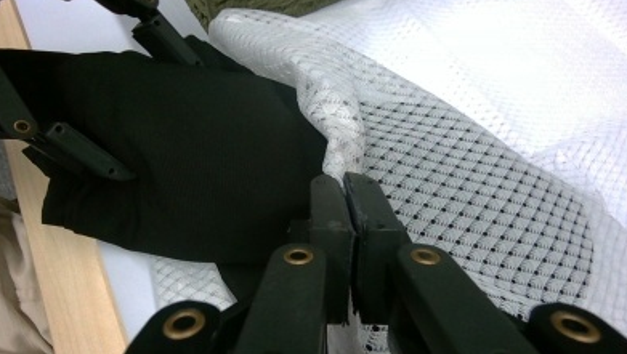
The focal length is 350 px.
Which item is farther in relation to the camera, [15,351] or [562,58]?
[562,58]

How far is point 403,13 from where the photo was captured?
0.979ft

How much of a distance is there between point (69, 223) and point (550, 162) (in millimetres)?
305

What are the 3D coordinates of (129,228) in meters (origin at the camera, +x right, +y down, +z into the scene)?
(-0.102, 0.029, 0.192)

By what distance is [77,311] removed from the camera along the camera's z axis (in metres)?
0.20

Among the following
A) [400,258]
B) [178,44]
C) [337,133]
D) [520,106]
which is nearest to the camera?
[400,258]

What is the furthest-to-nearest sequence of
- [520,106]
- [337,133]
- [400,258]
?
[520,106] > [337,133] > [400,258]

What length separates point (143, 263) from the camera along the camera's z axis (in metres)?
0.20

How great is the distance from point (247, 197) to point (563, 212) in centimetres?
18.8

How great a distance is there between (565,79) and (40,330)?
418 mm

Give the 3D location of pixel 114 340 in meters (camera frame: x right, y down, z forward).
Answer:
(-0.112, 0.092, 0.193)

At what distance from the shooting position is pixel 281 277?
0.216 ft

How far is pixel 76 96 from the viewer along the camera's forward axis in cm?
18.2

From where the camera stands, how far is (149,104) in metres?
0.19

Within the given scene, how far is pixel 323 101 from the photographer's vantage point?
16.9cm

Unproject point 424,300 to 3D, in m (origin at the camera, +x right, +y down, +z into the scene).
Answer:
(0.019, 0.021, 0.060)

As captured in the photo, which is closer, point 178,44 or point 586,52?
point 178,44

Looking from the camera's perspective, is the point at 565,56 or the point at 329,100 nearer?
the point at 329,100

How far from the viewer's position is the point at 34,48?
27.4 centimetres

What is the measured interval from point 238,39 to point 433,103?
0.442ft

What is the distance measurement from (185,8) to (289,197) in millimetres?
214

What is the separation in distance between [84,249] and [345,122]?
0.18 metres

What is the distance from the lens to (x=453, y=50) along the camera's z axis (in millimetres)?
283
